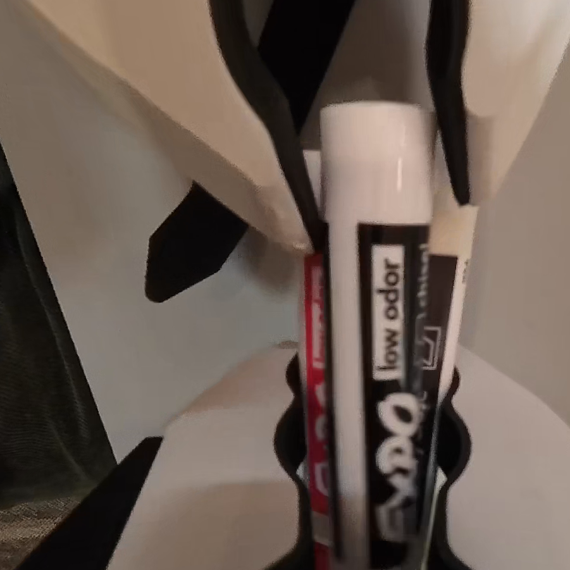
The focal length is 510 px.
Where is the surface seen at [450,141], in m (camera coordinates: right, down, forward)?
(0.025, -0.020, 0.075)

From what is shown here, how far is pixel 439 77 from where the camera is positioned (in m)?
0.07

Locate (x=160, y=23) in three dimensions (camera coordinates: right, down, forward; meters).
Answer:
(-0.012, -0.028, 0.067)

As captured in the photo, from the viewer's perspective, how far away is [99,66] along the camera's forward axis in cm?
7.1

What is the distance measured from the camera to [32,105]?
0.19 m

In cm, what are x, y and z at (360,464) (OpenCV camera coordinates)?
(1.5, 3.5, 9.4)

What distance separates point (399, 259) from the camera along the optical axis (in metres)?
0.08

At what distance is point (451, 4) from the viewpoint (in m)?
0.07

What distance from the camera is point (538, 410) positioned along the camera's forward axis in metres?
0.09

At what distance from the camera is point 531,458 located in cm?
8.1

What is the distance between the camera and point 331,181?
0.282 feet

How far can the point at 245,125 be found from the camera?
0.236ft
